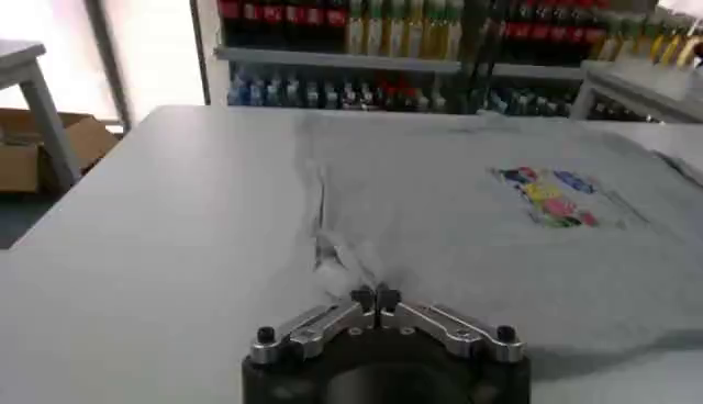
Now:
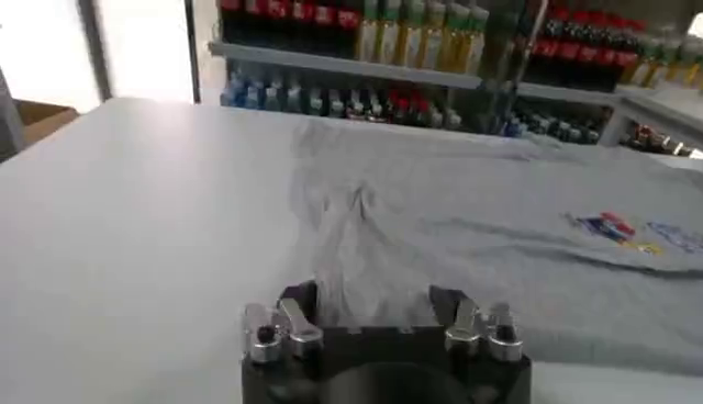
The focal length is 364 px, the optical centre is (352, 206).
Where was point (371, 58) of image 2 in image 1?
[359, 52]
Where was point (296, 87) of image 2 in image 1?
[293, 82]
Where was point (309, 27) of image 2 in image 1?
[302, 28]
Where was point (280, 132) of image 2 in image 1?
[284, 123]
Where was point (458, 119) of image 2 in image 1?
[443, 101]
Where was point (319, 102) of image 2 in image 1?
[315, 95]
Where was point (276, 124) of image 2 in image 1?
[280, 117]
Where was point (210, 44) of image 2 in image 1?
[215, 49]
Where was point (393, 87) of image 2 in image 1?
[382, 76]
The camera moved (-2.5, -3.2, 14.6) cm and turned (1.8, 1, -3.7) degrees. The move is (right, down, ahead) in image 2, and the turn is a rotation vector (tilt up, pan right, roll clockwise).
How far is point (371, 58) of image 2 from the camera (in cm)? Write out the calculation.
Match in image 1: (359, 52)
Lens distortion: small
Without the rotation = (359, 52) rotated by (-1.8, -1, 3.7) degrees = (362, 66)
Disparity in x = 362 - 371 = -9 px, too small to triangulate
Estimated depth ≈ 117.8 cm
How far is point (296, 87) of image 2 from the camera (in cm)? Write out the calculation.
Match in image 1: (293, 82)
Lens distortion: small
Without the rotation = (293, 82) rotated by (-1.8, -1, 3.7) degrees = (295, 91)
Disparity in y = 91 - 87 = 4 px, too small to triangulate
Estimated depth ≈ 128.3 cm
